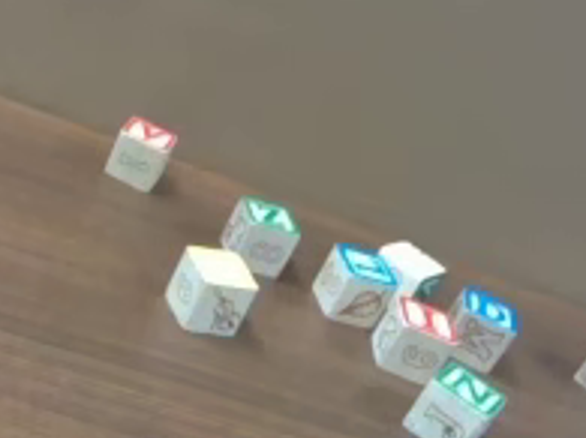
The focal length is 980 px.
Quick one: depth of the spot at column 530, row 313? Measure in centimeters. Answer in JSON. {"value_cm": 67}
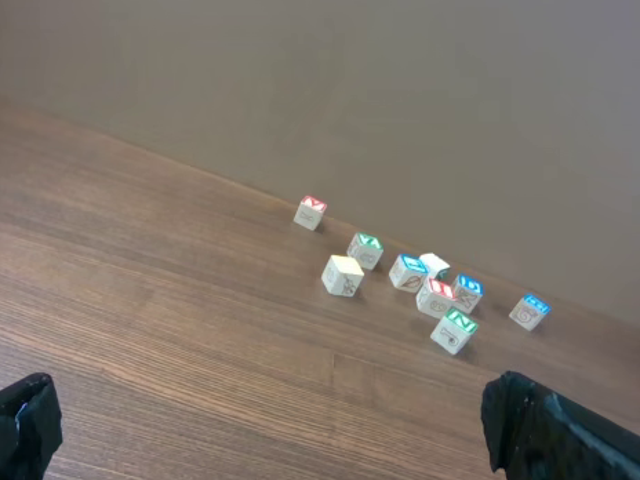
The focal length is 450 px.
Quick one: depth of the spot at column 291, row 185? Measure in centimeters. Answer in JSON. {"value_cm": 62}
